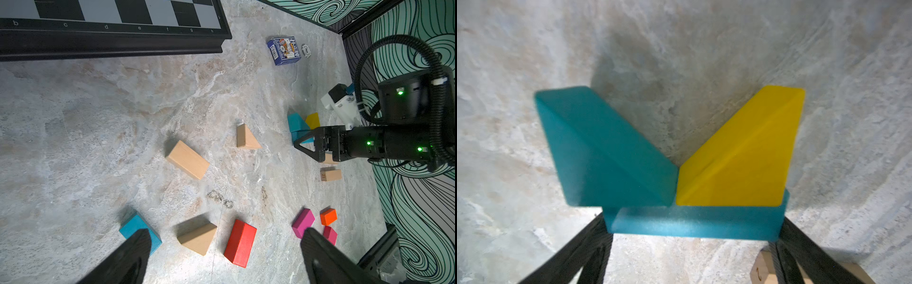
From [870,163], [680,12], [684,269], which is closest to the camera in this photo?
[680,12]

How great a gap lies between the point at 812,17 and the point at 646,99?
0.084 m

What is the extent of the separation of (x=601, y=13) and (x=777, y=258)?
142mm

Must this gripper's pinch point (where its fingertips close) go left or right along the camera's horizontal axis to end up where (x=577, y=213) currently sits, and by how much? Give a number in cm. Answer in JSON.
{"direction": "left", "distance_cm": 7.1}

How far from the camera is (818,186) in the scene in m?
0.099

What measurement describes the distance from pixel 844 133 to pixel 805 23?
0.059 meters

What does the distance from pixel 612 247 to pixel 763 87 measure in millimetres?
130

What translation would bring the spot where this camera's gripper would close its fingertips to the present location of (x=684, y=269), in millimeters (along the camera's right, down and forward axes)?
(-4, 38, 22)

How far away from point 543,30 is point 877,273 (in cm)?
25.8

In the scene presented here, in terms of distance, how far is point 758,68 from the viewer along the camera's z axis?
7.8 centimetres

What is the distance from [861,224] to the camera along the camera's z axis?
109 millimetres

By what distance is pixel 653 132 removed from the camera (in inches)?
3.35

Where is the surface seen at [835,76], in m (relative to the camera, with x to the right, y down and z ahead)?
(0.073, -0.030, 0.080)

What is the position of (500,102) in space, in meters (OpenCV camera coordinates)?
(-0.093, -0.018, 0.080)

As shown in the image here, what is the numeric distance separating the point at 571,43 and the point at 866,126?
0.156 meters

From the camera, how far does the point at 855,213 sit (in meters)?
0.106

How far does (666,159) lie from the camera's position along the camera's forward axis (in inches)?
3.07

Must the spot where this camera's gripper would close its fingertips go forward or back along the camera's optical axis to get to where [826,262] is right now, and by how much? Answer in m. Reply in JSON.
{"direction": "back", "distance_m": 0.034}

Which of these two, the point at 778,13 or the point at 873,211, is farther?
the point at 873,211

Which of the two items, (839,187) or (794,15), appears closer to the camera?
(794,15)

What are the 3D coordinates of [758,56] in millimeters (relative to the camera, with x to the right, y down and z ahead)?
(33, -37, 76)

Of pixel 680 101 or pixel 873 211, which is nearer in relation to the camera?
pixel 680 101

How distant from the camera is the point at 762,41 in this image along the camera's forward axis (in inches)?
2.93

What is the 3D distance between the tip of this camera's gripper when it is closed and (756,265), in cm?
6.0

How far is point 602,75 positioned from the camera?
0.077m

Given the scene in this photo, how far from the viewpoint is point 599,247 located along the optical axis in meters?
0.086

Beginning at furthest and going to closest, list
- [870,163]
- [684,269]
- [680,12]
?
[684,269] > [870,163] > [680,12]
